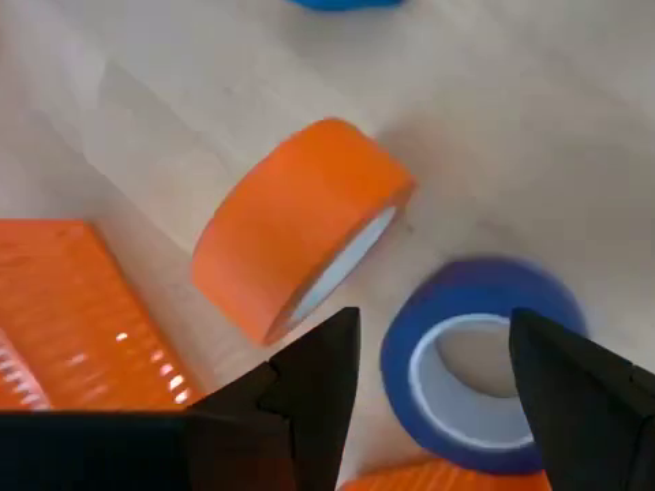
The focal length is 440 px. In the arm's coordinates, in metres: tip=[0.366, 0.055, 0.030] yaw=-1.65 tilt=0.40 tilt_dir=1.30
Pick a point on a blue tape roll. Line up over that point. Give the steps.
Blue tape roll: pixel (478, 358)
Where the gripper would land: (447, 308)
Gap right in the image ≈ 0.004 m
Gap up in the image ≈ -0.029 m
Image right, in the arm's axes = (cos(yaw), sin(yaw)) = (cos(-1.65), sin(-1.65)) = (-0.079, -0.997)
Image up, in the arm's axes = (-sin(yaw), cos(yaw)) = (0.997, -0.079)
Move = gap right × image right + gap up × image up = 0.004 × (-0.079, -0.997) + (-0.029) × (0.997, -0.079) = (-0.029, -0.002) m
New position = tip + move = (0.366, 0.055) + (-0.029, -0.002) = (0.337, 0.053) m
Length of the move = √((-0.029)² + (-0.002)²) = 0.029 m
Lined up to begin with (within 0.02 m)? 0.029 ≥ 0.02, so no
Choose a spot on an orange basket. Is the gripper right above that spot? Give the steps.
Orange basket: pixel (21, 328)
Where the gripper would land: (447, 308)
Gap right in the image ≈ -0.140 m
Gap up in the image ≈ -0.017 m
Image right, in the arm's axes = (cos(yaw), sin(yaw)) = (cos(-1.65), sin(-1.65)) = (-0.079, -0.997)
Image up, in the arm's axes = (-sin(yaw), cos(yaw)) = (0.997, -0.079)
Move = gap right × image right + gap up × image up = -0.140 × (-0.079, -0.997) + (-0.017) × (0.997, -0.079) = (-0.006, 0.141) m
New position = tip + move = (0.366, 0.055) + (-0.006, 0.141) = (0.360, 0.196) m
Length of the move = √((-0.006)² + 0.141²) = 0.141 m
Lined up (within 0.02 m)? 0.141 ≥ 0.02, so no
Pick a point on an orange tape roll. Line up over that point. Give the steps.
Orange tape roll: pixel (299, 224)
Where the gripper would land: (447, 308)
Gap right in the image ≈ -0.023 m
Gap up in the image ≈ 0.028 m
Image right, in the arm's axes = (cos(yaw), sin(yaw)) = (cos(-1.65), sin(-1.65)) = (-0.079, -0.997)
Image up, in the arm's axes = (-sin(yaw), cos(yaw)) = (0.997, -0.079)
Move = gap right × image right + gap up × image up = -0.023 × (-0.079, -0.997) + 0.028 × (0.997, -0.079) = (0.030, 0.021) m
New position = tip + move = (0.366, 0.055) + (0.030, 0.021) = (0.396, 0.076) m
Length of the move = √(0.030² + 0.021²) = 0.037 m
Lined up to begin with (within 0.02 m)? 0.037 ≥ 0.02, so no
